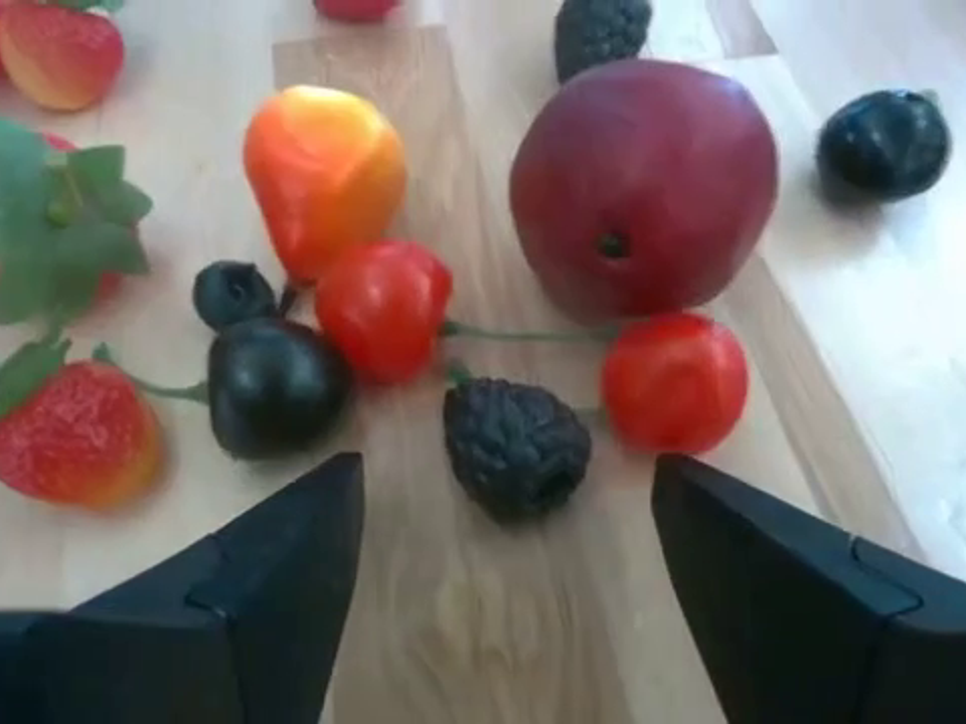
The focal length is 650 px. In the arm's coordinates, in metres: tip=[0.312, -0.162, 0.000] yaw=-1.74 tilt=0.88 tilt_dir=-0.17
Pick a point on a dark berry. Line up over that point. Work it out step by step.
Dark berry: pixel (516, 443)
Spot straight below the gripper: (521, 481)
Error right in the image: about -0.001 m
Error up in the image: about 0.004 m
Image right, in the arm's axes = (cos(yaw), sin(yaw)) = (cos(-1.74), sin(-1.74)) = (-0.168, -0.986)
Image up, in the arm's axes = (-sin(yaw), cos(yaw)) = (0.986, -0.168)
Move = error right * image right + error up * image up = -0.001 * (-0.168, -0.986) + 0.004 * (0.986, -0.168) = (0.004, 0.000) m
Goal = tip + move = (0.312, -0.162) + (0.004, 0.000) = (0.316, -0.162) m
Distance to move = sqrt(0.004^2 + 0.000^2) = 0.004 m
Lined up before moving (within 0.02 m)? 0.004 < 0.02, so yes
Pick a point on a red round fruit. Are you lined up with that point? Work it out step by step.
Red round fruit: pixel (642, 155)
Spot straight below the gripper: (521, 481)
Error right in the image: about 0.020 m
Error up in the image: about 0.044 m
Image right, in the arm's axes = (cos(yaw), sin(yaw)) = (cos(-1.74), sin(-1.74)) = (-0.168, -0.986)
Image up, in the arm's axes = (-sin(yaw), cos(yaw)) = (0.986, -0.168)
Move = error right * image right + error up * image up = 0.020 * (-0.168, -0.986) + 0.044 * (0.986, -0.168) = (0.040, -0.027) m
Goal = tip + move = (0.312, -0.162) + (0.040, -0.027) = (0.352, -0.189) m
Distance to move = sqrt(0.040^2 + (-0.027)^2) = 0.048 m
Lined up (within 0.02 m)? 0.048 >= 0.02, so no
